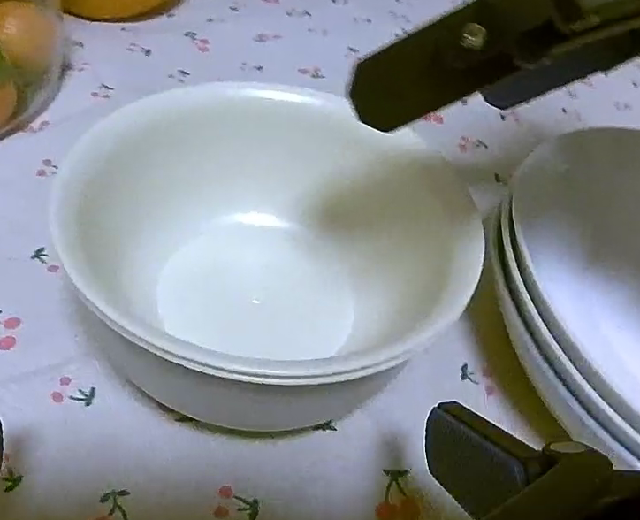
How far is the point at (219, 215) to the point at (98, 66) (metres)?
0.140 metres.
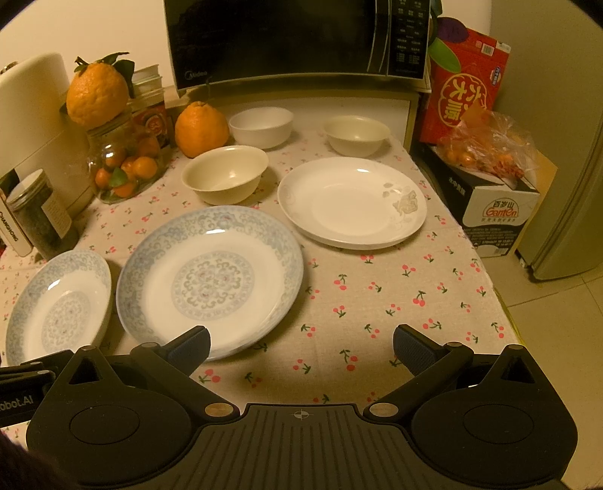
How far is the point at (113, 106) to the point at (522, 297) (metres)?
0.961 metres.
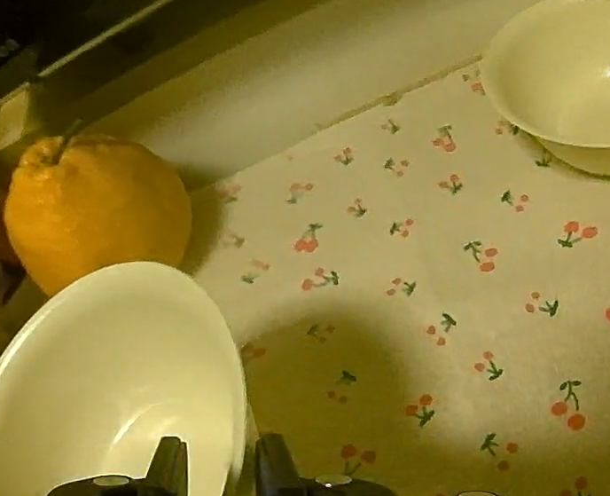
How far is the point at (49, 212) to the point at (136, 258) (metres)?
0.047 metres.
